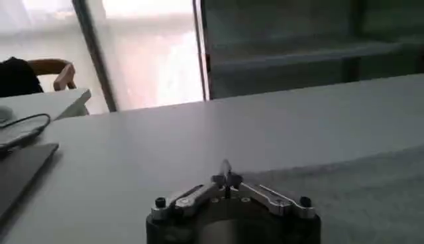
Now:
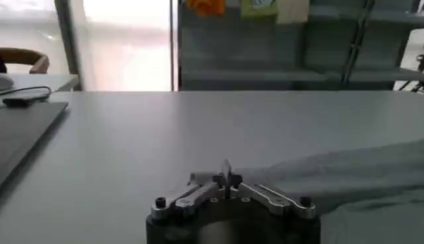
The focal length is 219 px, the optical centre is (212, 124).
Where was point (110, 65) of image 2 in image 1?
[135, 62]
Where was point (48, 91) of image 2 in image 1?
[46, 121]
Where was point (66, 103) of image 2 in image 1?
[56, 145]
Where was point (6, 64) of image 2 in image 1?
[38, 77]
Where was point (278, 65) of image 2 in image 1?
[327, 38]
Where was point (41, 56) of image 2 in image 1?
[66, 64]
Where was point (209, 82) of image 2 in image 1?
[243, 69]
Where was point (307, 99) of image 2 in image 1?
[403, 94]
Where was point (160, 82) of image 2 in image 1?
[189, 74]
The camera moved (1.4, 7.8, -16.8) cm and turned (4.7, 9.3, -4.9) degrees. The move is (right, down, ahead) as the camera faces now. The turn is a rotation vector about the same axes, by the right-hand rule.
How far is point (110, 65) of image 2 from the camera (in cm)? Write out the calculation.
Match in image 1: (135, 62)
Lens distortion: small
Without the rotation = (135, 62) rotated by (-4.7, -9.3, 4.9) degrees = (100, 69)
Disparity in x = 100 − 110 = -10 px
Pixels from centre = 100 − 212 = -112 px
Depth = (focal length × move right − pixels from centre × move ahead) / disparity = (219 × 1.4 − (-112) × (-16.8)) / (-10) = (306.6 − 1881.6) / (-10) = -1575 / (-10) = 157.5 cm
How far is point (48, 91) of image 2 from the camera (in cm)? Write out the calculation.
Match in image 1: (46, 121)
Lens distortion: small
Without the rotation = (46, 121) rotated by (-4.7, -9.3, 4.9) degrees = (-18, 122)
Disparity in x = -18 − 48 = -66 px
Pixels from centre = -18 − 212 = -230 px
Depth = (focal length × move right − pixels from centre × move ahead) / disparity = (219 × 1.4 − (-230) × (-16.8)) / (-66) = (306.6 − 3864) / (-66) = -3557.4 / (-66) = 53.9 cm
